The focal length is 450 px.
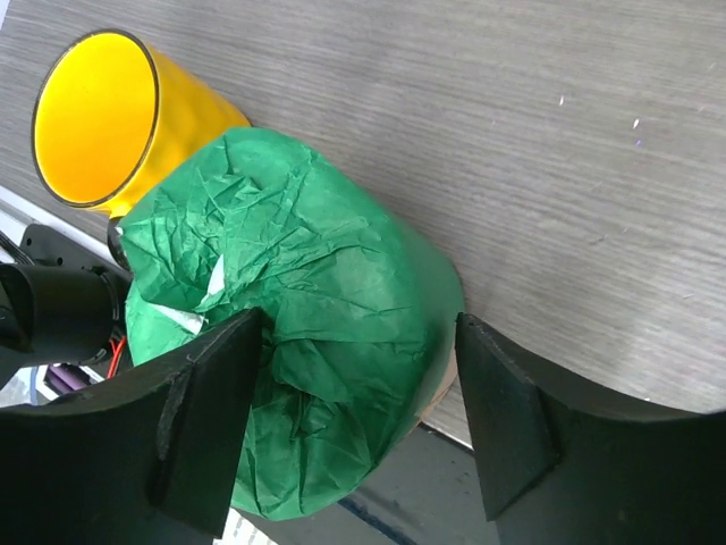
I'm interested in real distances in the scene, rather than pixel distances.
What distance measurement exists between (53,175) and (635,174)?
0.279 metres

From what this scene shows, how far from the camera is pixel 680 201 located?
191 millimetres

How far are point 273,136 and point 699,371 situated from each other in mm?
195

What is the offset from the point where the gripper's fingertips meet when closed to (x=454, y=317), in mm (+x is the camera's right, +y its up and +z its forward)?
(37, 1, 19)

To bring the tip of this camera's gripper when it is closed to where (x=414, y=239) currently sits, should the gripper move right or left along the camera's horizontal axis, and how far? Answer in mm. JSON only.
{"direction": "right", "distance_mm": 19}

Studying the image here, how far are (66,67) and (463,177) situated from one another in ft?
0.681

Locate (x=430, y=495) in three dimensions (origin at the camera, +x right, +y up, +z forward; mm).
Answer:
(33, -112, 221)

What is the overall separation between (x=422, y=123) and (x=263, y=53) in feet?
0.389

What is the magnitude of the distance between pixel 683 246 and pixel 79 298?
31.8 cm

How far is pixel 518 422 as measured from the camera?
0.087m

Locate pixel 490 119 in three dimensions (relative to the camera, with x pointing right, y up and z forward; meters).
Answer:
(0.064, 0.077, 0.224)

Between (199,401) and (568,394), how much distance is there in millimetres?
72

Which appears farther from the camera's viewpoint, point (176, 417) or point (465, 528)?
point (465, 528)

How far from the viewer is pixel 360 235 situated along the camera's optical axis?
4.85 inches

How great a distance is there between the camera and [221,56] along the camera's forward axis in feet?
0.954

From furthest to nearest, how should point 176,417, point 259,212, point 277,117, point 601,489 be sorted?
point 277,117 → point 259,212 → point 176,417 → point 601,489

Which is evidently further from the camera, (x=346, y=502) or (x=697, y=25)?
(x=346, y=502)

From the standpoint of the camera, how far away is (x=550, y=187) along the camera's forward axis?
8.31 inches

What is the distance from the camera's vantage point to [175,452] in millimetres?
80

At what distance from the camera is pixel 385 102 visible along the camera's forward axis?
0.806 feet

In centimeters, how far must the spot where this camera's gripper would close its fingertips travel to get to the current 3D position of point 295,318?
3.2

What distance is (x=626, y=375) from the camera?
19.4cm

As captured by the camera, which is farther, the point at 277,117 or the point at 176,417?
the point at 277,117

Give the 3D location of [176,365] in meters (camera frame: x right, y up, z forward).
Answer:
(-0.040, -0.020, 0.095)

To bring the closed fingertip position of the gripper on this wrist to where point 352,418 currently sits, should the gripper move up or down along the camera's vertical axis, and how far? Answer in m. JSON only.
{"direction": "down", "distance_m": 0.021}

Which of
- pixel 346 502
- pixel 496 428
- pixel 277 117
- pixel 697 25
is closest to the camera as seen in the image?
pixel 496 428

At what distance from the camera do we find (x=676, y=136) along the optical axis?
194 mm
